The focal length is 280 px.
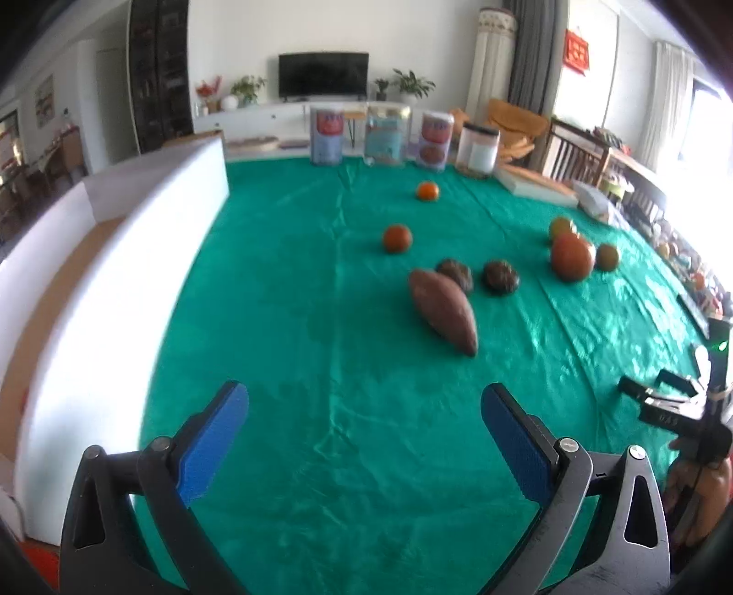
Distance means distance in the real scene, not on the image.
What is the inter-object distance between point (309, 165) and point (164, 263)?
1.201 feet

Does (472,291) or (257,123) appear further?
(257,123)

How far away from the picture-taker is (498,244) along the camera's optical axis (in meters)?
0.343

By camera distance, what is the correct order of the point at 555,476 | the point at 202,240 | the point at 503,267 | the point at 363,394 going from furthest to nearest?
the point at 202,240, the point at 503,267, the point at 363,394, the point at 555,476

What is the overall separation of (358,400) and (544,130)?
8.415ft

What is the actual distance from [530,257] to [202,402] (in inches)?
15.61

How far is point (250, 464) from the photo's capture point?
147mm

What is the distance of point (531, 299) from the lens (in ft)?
0.888

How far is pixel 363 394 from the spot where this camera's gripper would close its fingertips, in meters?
0.066

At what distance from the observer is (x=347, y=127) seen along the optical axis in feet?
7.507

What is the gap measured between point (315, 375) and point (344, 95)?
287.6 cm

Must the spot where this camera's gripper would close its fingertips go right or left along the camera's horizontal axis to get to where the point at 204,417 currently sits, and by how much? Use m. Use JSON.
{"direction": "left", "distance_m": 0.054}

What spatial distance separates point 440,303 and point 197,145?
393 mm

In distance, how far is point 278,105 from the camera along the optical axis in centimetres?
209.5

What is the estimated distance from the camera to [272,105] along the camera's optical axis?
2103 mm

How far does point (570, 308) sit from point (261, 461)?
1.113 ft

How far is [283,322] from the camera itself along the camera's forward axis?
229mm

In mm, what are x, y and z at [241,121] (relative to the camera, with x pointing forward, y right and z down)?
(2134, -1172, -1751)

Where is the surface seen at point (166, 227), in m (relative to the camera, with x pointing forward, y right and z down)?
(0.213, -0.186, -0.071)

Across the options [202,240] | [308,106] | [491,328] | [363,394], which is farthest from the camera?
[308,106]

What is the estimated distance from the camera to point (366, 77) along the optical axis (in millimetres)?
2069

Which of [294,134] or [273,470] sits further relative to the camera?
[294,134]

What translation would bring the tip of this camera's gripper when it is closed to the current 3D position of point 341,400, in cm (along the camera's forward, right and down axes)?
(5.5, -1.5, 3.2)

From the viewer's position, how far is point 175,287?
0.236 meters

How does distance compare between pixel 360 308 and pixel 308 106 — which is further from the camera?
pixel 308 106

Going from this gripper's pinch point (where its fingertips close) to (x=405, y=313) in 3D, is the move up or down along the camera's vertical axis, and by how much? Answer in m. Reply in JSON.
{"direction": "up", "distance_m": 0.026}

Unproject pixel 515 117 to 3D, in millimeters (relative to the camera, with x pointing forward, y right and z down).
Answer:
(1743, 1281, -1563)
